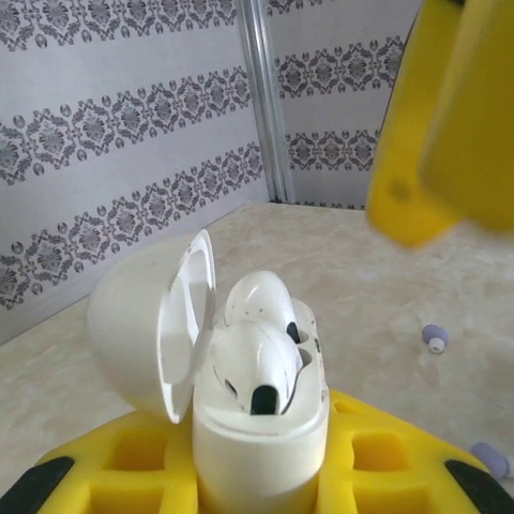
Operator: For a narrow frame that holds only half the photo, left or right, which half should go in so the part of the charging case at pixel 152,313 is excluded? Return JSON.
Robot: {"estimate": "right"}
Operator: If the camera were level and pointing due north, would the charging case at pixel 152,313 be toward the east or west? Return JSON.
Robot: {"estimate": "west"}
